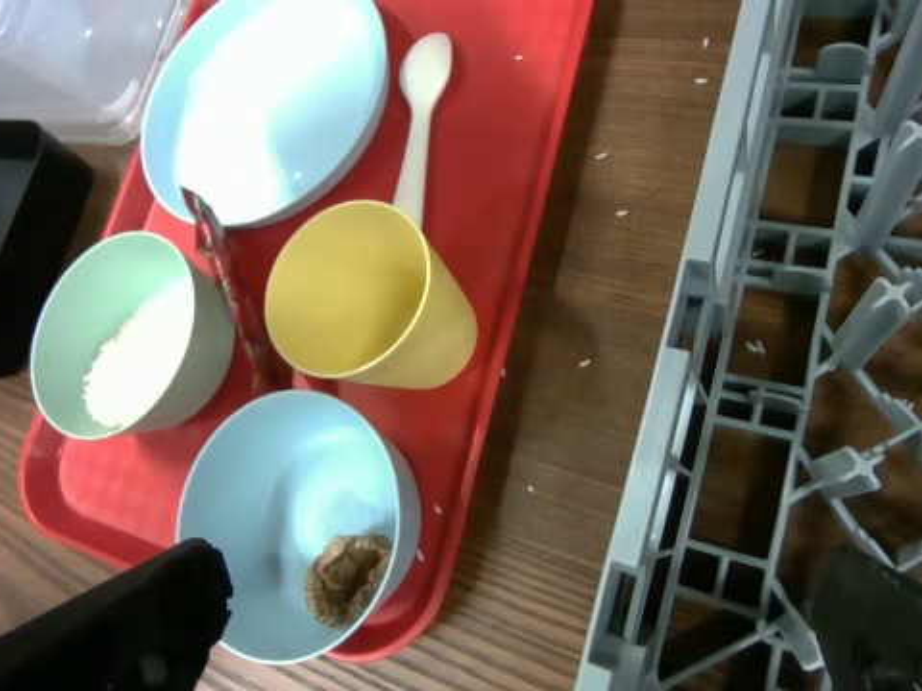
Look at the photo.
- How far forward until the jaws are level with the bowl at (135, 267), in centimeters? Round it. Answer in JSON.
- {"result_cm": 28}
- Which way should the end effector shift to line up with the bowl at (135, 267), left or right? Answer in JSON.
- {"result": "left"}
